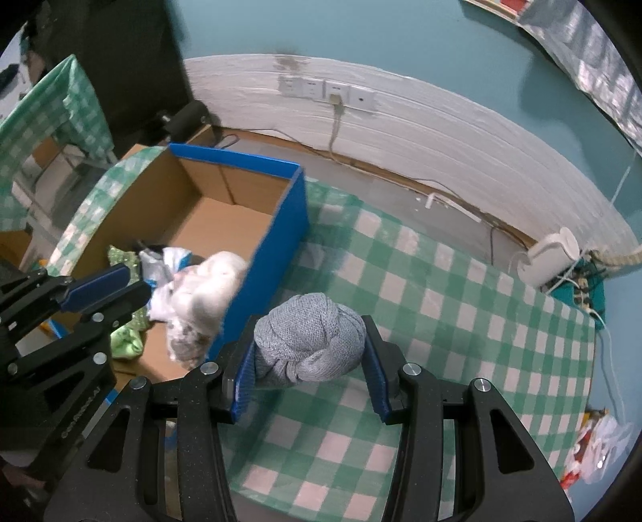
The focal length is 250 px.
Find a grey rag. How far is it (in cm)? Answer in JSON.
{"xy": [311, 337], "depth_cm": 9.0}
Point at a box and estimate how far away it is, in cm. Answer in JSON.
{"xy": [201, 200], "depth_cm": 37.7}
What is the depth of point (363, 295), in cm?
29.1
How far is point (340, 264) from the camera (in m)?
0.299
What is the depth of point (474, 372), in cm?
25.5
